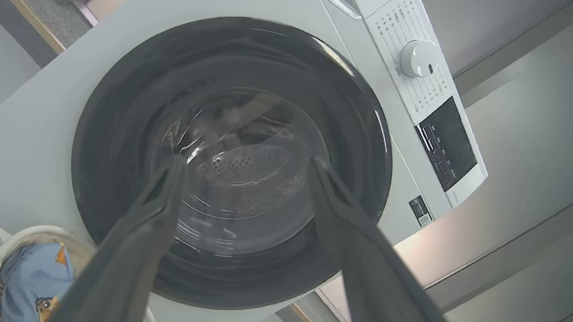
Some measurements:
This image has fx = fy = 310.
From where this photo was taken, how far away is pixel (313,26)? In millimeters, please. Use a full sentence.
Pixel (313,26) is at a depth of 415 mm.
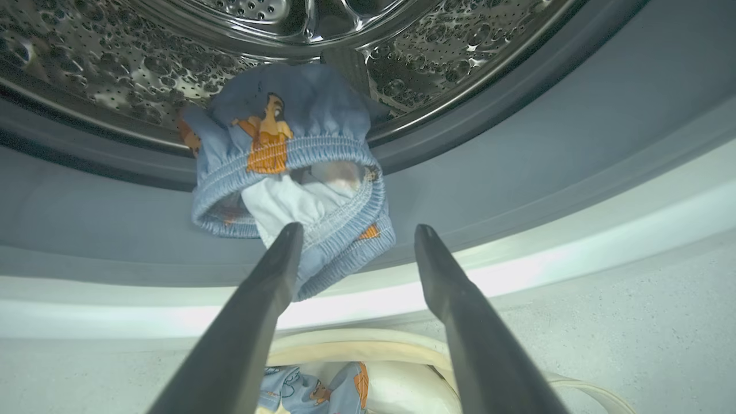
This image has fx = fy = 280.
From where this photo was taken, how far away is pixel (370,303)? In millimeters, please. Use a full sentence.
Pixel (370,303) is at a depth of 249 mm.
